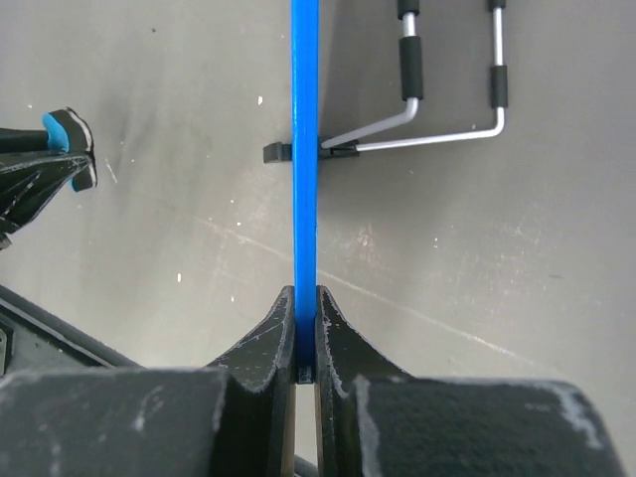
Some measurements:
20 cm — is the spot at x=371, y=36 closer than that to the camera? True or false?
false

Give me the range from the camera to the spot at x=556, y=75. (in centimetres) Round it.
24

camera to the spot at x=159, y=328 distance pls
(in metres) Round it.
0.40

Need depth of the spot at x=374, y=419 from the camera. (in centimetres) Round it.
3

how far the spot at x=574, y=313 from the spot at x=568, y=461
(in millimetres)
287

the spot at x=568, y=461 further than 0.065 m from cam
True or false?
false

